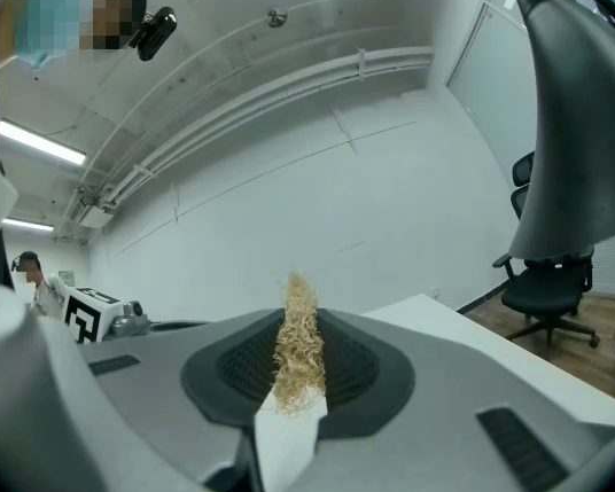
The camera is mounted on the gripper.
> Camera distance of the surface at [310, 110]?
177 centimetres
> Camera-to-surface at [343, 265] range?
166 centimetres
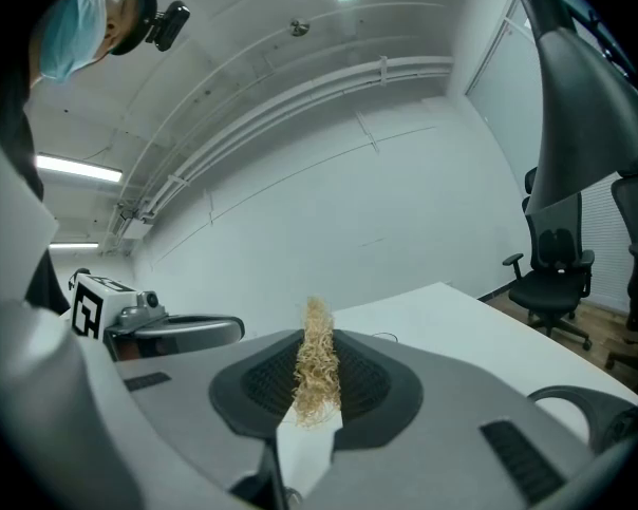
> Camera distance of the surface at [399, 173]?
150 centimetres
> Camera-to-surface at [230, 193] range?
205 centimetres
